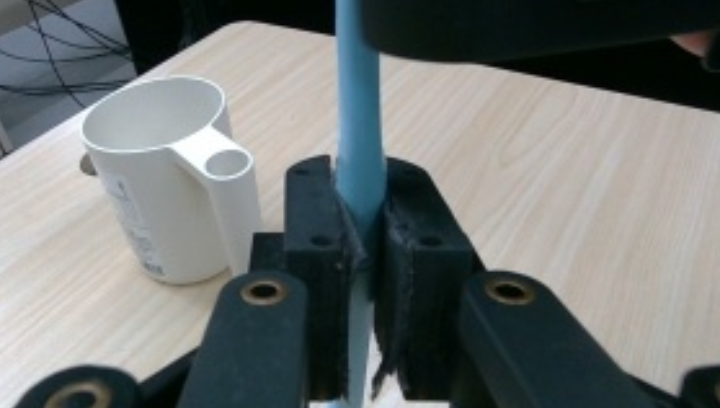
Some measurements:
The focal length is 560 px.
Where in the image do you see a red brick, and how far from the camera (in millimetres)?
I'd need a view that shows the red brick, and this one doesn't.

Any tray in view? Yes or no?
No

Estimate the camera's range to the white cup. No need to be exact.
258 mm

